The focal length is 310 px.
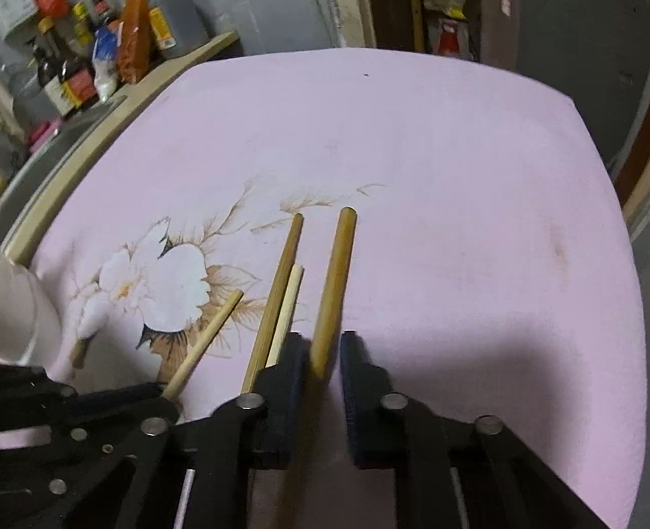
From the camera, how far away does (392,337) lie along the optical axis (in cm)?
11.8

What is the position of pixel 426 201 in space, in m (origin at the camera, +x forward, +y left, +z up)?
(0.150, -0.051, 0.032)

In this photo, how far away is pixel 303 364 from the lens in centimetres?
10.9

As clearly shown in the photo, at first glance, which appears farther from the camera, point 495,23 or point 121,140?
point 495,23

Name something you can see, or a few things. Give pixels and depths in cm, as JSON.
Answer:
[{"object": "pink flower cloth", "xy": [422, 152], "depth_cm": 16.9}, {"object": "thicker tan chopstick", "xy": [336, 274], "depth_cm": 13.5}]

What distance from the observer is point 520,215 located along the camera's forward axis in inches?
5.29

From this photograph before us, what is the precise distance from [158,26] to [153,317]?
565mm

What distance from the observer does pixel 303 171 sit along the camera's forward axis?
6.98 inches

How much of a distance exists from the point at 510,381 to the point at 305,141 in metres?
0.18

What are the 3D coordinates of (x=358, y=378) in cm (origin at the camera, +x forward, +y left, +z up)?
(9.3, -1.1, -3.6)

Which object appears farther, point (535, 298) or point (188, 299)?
point (188, 299)

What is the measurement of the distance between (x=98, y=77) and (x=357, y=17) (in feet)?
1.70

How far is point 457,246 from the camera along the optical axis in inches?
5.23

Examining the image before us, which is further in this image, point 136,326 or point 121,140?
point 121,140

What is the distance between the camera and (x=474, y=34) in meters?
0.97

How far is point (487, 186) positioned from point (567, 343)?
91 millimetres

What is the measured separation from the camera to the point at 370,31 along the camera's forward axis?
449 millimetres

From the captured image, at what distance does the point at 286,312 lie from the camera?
0.434ft
